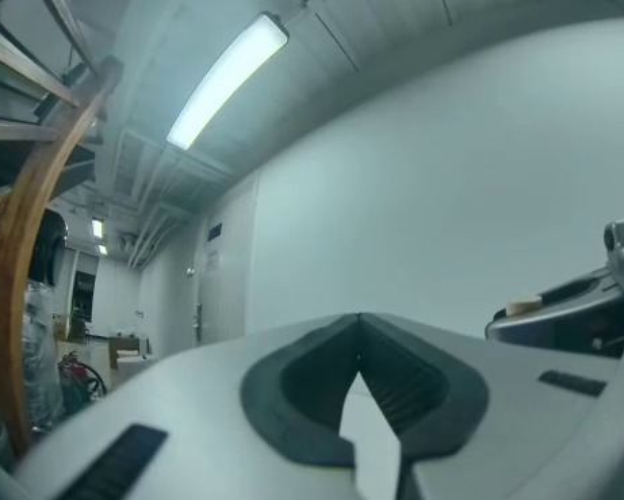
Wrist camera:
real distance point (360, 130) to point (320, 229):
417 mm.
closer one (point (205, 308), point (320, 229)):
Point (320, 229).
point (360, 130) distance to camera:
684 mm.
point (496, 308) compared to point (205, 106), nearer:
Point (496, 308).
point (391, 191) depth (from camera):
563 mm.
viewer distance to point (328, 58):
726 mm.
